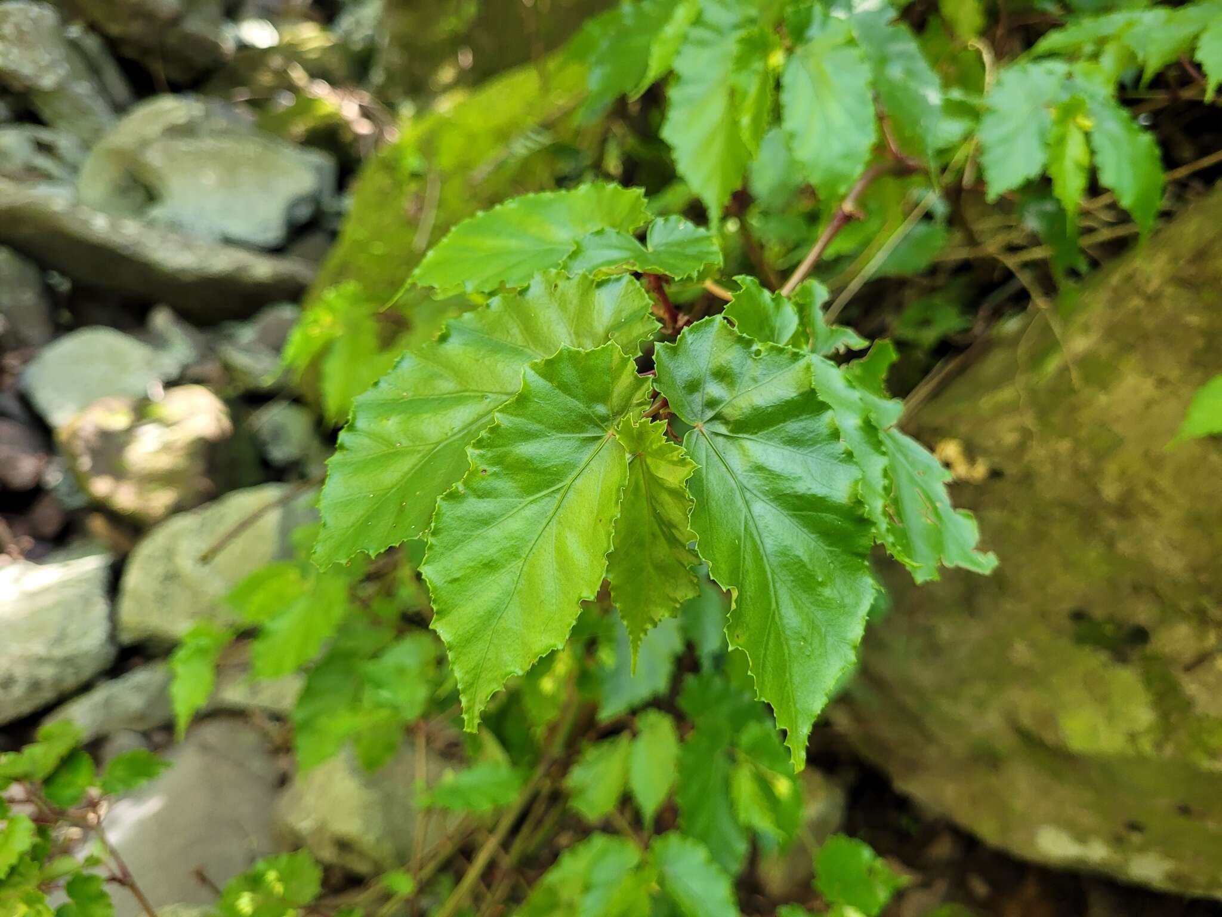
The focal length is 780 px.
The range from the camera to the young leaf located at x=774, y=515 is 19 cm.
The camera is separated from the small leaf located at x=530, y=520 by 19 cm.
In the real scene, the point at x=838, y=581 and the small leaf located at x=530, y=520 are separated by 8 cm, point to point.
From the young leaf located at x=774, y=515 to the point at x=543, y=623 it is 6 cm.
